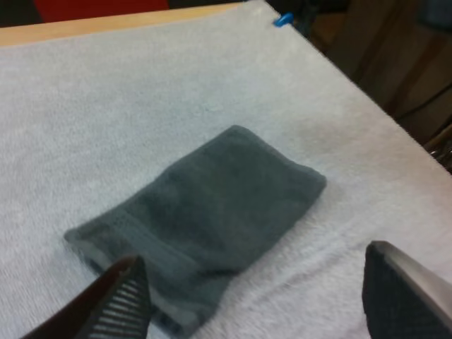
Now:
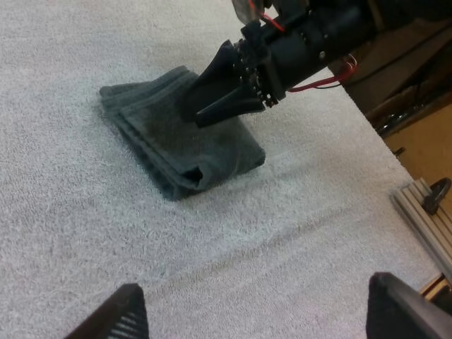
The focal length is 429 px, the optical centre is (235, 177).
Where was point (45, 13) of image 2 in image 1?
[103, 120]
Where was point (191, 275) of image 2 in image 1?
out of view
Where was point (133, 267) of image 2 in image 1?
out of view
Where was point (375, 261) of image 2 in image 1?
out of view
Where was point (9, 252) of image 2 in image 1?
out of view
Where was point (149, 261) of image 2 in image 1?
out of view
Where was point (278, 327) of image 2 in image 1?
out of view
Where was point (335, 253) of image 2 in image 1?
out of view
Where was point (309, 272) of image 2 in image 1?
out of view
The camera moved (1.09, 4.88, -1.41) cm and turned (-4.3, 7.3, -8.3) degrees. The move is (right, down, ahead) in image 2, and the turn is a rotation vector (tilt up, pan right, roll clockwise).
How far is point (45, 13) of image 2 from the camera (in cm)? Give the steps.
Same point in image 1: (103, 120)
Lens distortion: small
With the camera's turn undone = (103, 120) rotated by (4.3, -7.3, 8.3) degrees = (51, 59)
Shift in y = 59 - 13 = 46 px
Pixels from centre = 59 - 177 = -118 px
Depth = (focal length × move down - pixels from centre × move ahead) / shift = (429 × 4.88 - (-118) × (-1.41)) / 46 = (2093.52 - 166.38) / 46 = 1927.14 / 46 = 41.9 cm
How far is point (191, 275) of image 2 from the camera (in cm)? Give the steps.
Same point in image 1: out of view, so can't triangulate
Estimated depth ≈ 35.0 cm
